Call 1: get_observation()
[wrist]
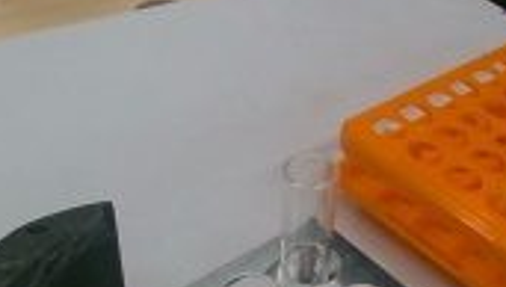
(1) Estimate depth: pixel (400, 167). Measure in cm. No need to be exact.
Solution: About 28 cm.
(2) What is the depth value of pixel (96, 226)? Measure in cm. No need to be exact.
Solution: 8 cm.
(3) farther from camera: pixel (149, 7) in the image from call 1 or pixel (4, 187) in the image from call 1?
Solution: I think pixel (149, 7) in the image from call 1.
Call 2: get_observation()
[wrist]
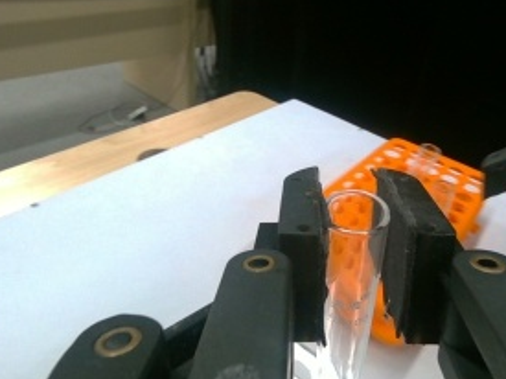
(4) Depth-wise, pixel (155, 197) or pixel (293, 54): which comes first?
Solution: Closer: pixel (155, 197)
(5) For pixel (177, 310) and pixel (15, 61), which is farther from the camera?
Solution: Pixel (15, 61), by depth.
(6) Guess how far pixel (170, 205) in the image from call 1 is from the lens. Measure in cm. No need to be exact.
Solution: Maybe 31 cm.
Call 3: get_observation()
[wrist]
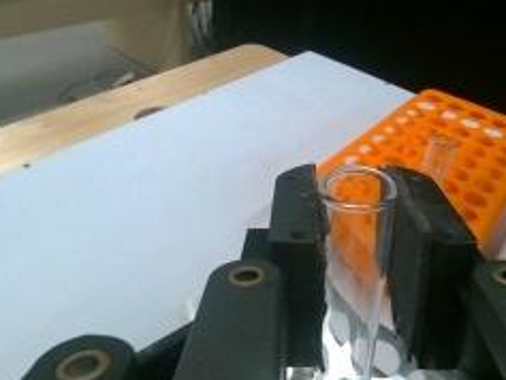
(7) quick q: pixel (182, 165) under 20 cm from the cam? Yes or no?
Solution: No.
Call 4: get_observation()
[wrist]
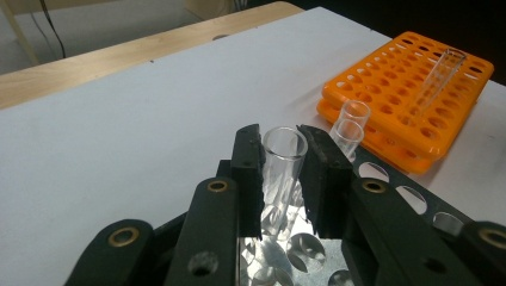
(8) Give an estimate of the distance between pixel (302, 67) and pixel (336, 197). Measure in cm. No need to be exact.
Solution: About 33 cm apart.
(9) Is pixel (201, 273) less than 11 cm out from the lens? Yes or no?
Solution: Yes.
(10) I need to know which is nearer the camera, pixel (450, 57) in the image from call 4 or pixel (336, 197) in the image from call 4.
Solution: It looks like pixel (336, 197) in the image from call 4 is nearer.
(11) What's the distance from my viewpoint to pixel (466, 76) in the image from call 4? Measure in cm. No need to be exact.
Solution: It's roughly 31 cm from the lens.
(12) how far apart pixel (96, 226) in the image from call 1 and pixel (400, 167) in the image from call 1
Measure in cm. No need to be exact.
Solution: Roughly 21 cm.
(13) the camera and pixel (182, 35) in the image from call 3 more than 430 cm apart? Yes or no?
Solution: No.
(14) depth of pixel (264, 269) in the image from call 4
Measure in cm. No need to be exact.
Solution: Roughly 11 cm.
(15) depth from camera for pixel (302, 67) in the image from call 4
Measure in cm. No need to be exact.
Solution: I'd estimate 38 cm.
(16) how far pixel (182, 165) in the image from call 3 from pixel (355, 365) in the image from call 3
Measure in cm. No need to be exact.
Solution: Best guess: 33 cm.
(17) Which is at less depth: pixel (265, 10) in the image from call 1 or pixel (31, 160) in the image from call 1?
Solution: Pixel (31, 160) in the image from call 1 is nearer.
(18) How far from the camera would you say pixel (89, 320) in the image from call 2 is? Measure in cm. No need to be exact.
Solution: Pixel (89, 320) in the image from call 2 sits about 29 cm away.
